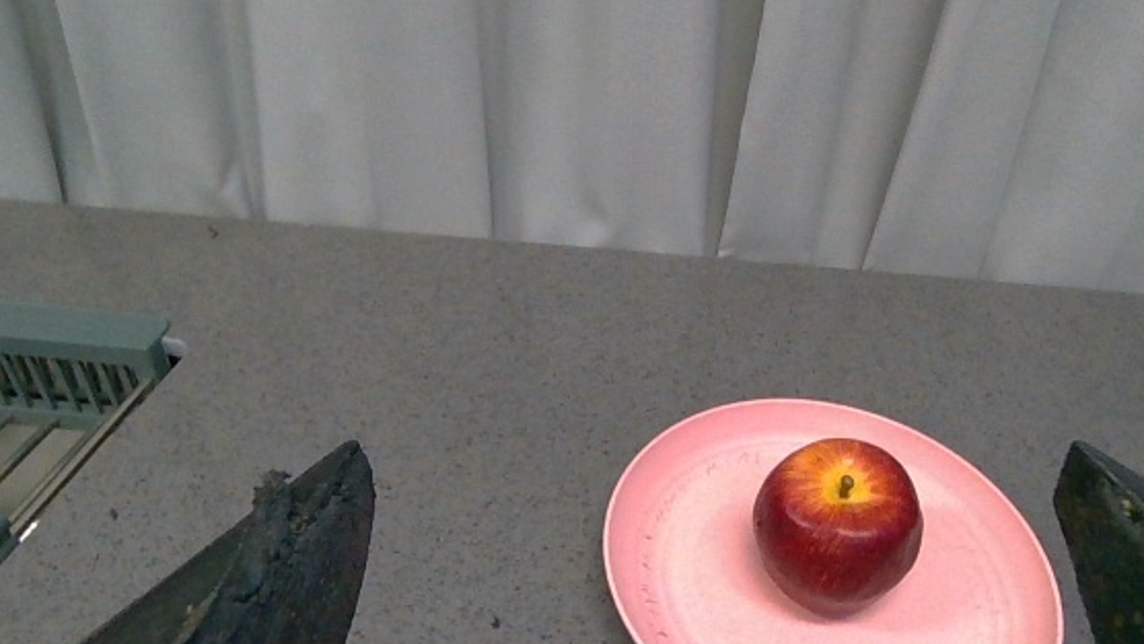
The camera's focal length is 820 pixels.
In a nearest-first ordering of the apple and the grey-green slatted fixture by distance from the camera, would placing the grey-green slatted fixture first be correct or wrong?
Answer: wrong
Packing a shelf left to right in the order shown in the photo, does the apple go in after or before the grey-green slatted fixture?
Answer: after
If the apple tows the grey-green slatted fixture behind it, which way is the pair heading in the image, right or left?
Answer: right
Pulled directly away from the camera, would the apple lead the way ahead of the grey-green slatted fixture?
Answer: no
